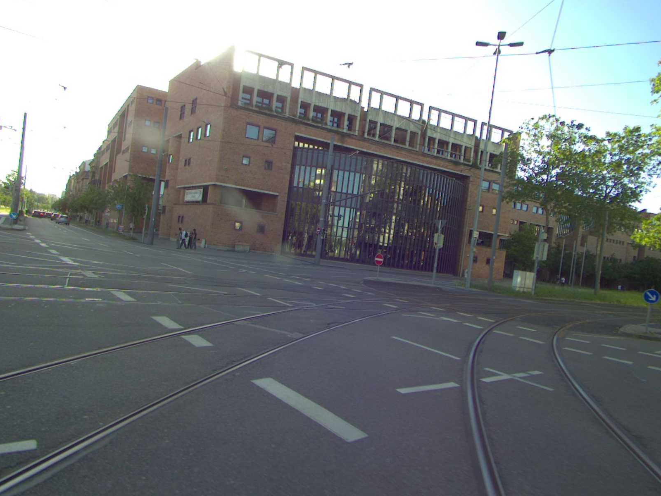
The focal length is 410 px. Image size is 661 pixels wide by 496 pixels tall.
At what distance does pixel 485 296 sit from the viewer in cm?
2380

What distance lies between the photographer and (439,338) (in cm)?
829

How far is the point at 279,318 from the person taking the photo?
8.28 meters

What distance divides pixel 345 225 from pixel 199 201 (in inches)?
658

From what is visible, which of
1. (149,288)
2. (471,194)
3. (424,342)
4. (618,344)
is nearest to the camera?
(424,342)

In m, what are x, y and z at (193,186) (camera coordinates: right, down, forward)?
(-15.61, -6.69, 46.54)

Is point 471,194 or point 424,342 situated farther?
point 471,194

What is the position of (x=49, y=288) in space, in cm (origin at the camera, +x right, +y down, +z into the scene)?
(-559, 77, 812)

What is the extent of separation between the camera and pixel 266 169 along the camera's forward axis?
47679mm

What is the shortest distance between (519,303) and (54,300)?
2183cm

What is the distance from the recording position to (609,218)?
118ft

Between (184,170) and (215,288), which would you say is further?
(184,170)

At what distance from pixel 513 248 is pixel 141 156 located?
64.7 meters

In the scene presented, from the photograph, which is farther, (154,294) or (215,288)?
(215,288)

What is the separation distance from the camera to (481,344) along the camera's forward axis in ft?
28.3

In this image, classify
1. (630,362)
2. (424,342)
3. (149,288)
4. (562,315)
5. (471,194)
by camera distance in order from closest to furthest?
(424,342) < (630,362) < (149,288) < (562,315) < (471,194)

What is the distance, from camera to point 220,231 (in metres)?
42.2

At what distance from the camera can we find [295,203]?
45.2 meters

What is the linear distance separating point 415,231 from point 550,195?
18829 mm

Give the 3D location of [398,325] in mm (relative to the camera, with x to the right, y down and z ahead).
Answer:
(1555, 1689, 9233)

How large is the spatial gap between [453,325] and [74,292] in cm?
857

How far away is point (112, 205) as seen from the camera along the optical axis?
49632 millimetres

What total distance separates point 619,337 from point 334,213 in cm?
3412
